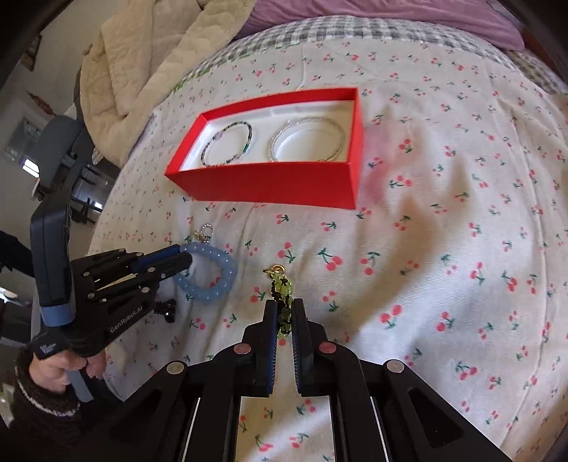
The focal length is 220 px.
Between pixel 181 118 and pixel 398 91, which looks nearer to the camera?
pixel 398 91

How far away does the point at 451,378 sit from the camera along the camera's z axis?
0.095 meters

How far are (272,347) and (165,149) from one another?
0.375 meters

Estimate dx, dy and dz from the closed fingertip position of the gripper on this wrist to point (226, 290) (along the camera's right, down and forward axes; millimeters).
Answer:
(-52, -1, 55)

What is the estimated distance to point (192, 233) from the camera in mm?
222

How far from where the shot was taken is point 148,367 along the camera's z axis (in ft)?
0.598

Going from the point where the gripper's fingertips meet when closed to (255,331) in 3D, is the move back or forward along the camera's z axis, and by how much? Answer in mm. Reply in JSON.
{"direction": "back", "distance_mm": 33}

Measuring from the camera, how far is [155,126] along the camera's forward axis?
41.7 centimetres

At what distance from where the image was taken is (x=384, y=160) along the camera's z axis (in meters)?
0.168

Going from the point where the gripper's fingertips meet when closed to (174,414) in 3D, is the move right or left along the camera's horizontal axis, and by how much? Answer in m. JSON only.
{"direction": "left", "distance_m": 0.035}

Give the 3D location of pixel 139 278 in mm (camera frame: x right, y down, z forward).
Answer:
(-118, 23, 148)

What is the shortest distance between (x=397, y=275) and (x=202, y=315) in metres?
0.165

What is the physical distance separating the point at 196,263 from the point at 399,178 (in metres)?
0.205

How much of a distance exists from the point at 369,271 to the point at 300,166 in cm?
8.4

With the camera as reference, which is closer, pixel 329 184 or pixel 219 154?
pixel 329 184

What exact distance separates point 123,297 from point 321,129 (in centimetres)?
20.8

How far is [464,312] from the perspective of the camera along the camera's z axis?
0.108 m

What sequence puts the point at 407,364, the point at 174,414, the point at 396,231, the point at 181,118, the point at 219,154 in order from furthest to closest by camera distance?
the point at 181,118 > the point at 219,154 > the point at 396,231 > the point at 407,364 > the point at 174,414

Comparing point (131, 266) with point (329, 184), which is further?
point (131, 266)

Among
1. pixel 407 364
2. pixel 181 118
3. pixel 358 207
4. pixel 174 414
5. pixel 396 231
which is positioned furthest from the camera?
pixel 181 118

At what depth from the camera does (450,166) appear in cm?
13.8

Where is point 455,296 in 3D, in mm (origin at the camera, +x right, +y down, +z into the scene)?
(116, 31, 114)

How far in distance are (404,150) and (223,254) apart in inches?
7.48

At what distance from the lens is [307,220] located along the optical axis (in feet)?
0.575

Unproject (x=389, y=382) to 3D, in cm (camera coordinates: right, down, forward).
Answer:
(3.5, 4.5, 5.8)

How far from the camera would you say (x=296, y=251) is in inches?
6.68

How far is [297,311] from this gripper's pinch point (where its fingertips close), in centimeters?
2.3
